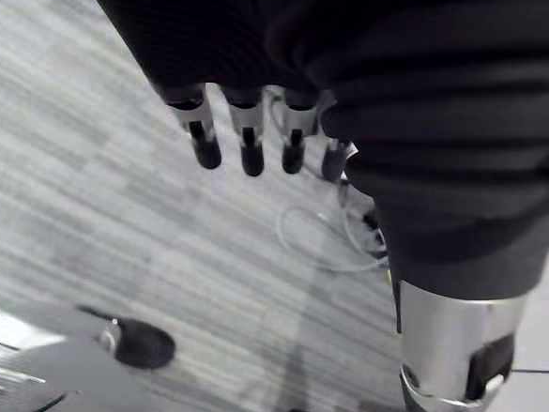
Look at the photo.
* **depth order point x=280, y=213 vs point x=533, y=249 - farther:** point x=280, y=213
* **further back: point x=80, y=1 or point x=163, y=236:** point x=80, y=1
* **point x=11, y=99 camera distance:** 60cm
* **3D dist point x=11, y=99 to point x=80, y=1:** 37cm
* **estimated depth of point x=154, y=147:** 70cm
